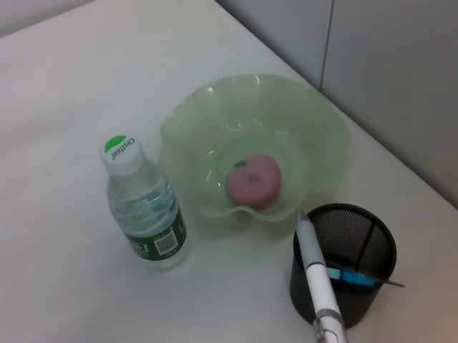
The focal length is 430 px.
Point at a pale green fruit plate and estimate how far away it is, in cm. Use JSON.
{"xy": [240, 117], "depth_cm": 57.2}
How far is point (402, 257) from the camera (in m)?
0.461
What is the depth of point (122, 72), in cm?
66.3
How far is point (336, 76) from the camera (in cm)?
57.3
